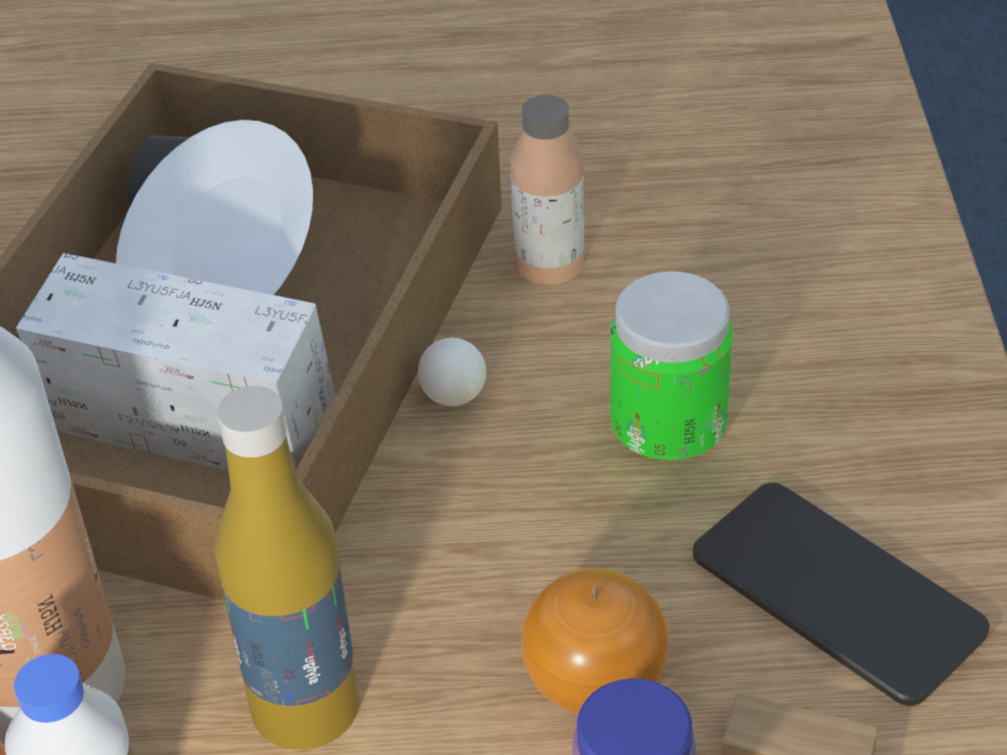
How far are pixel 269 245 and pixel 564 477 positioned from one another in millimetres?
242

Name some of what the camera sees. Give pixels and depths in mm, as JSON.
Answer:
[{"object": "plate", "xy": [223, 209], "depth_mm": 1243}, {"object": "phone", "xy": [842, 593], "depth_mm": 1075}]

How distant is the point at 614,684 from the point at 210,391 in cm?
32.0

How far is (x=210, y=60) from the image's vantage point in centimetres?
148.3

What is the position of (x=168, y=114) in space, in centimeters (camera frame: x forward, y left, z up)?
(137.3, 24.1, 18.9)

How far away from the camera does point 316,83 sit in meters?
1.456

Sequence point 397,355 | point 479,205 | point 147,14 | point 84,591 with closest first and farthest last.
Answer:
point 84,591 → point 397,355 → point 479,205 → point 147,14

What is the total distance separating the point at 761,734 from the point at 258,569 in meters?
0.280

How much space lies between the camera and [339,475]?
1.119 metres

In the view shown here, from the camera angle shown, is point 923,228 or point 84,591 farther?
point 923,228

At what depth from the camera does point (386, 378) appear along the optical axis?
1169 mm

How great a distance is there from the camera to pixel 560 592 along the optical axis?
1.006 metres

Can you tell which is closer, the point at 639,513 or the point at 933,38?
the point at 639,513

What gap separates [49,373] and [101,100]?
0.370 metres

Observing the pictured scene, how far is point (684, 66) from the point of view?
145.4 centimetres

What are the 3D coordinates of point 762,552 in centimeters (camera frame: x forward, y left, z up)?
(109.8, -14.9, -10.1)

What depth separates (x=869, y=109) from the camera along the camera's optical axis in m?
1.407

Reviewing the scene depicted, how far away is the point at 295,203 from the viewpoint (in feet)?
3.945
